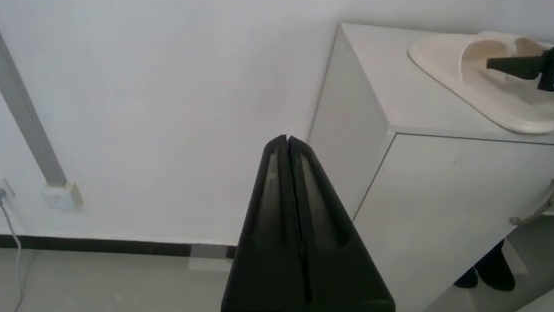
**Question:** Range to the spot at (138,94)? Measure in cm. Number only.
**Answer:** 64.8

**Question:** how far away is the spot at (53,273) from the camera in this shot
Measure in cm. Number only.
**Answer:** 92.7

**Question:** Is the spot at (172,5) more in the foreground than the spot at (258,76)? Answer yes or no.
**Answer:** Yes.

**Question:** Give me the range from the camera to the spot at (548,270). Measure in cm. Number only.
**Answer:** 71.3

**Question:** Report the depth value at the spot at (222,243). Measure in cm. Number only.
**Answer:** 101.4

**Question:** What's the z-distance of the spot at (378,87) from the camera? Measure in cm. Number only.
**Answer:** 41.2

